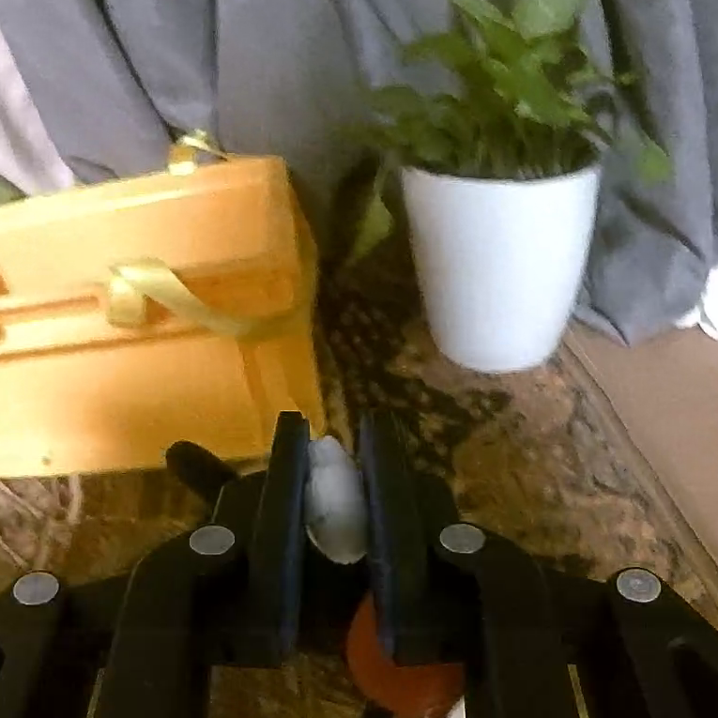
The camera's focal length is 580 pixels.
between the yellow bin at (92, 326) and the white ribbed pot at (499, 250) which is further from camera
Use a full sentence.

Between the yellow bin at (92, 326) and the white ribbed pot at (499, 250), the one lying at greater depth is the white ribbed pot.

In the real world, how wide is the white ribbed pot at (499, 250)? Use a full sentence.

To grasp the white ribbed pot at (499, 250), the gripper must open about 0.12 meters.

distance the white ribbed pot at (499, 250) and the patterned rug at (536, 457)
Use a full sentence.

A straight line from the white ribbed pot at (499, 250) to the patterned rug at (536, 457) would be 0.13 meters long.

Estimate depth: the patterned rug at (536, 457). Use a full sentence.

In this image, the depth of the patterned rug at (536, 457) is roughly 0.34 meters.

